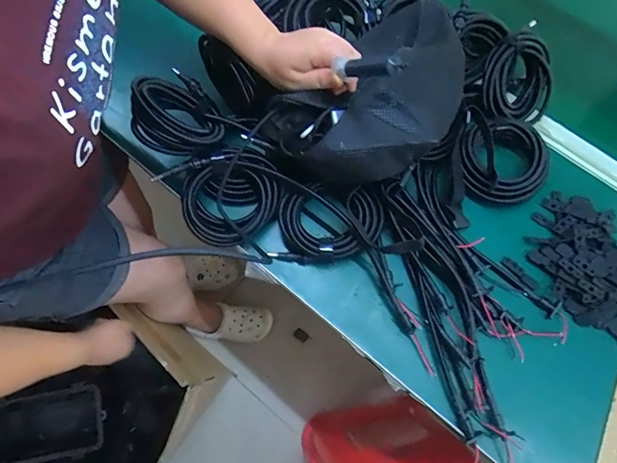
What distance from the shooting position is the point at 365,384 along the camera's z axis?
106.7cm

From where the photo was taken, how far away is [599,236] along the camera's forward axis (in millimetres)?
488

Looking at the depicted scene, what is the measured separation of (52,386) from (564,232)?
2.569 feet

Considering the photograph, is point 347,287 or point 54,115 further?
point 347,287

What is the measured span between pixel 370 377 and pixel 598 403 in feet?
2.178

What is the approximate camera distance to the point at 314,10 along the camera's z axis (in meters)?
0.504

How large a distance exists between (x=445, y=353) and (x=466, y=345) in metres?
0.026

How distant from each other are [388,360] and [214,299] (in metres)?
0.730

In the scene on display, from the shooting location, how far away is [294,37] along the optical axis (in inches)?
16.55

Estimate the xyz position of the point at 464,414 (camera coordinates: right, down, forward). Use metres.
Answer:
(0.174, 0.205, 0.432)

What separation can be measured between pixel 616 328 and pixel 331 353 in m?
0.758

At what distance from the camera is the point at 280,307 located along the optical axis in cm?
117.6

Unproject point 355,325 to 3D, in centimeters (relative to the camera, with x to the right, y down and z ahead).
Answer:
(5.7, 11.5, 47.1)

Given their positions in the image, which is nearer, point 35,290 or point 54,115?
point 54,115

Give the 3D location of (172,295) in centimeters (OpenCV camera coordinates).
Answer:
(-26.8, 12.6, 76.3)

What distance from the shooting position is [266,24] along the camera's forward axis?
42.7cm

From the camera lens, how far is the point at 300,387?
110.2 cm

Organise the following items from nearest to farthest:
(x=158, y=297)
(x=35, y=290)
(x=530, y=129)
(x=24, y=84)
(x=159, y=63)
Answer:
(x=24, y=84) < (x=35, y=290) < (x=530, y=129) < (x=159, y=63) < (x=158, y=297)

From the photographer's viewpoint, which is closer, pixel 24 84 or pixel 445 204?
pixel 24 84

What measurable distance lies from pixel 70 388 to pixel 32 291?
0.716 ft

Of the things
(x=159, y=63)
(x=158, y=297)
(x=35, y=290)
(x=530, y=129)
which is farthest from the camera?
(x=158, y=297)

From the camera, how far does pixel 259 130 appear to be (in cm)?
47.2

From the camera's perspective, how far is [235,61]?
46.3 cm
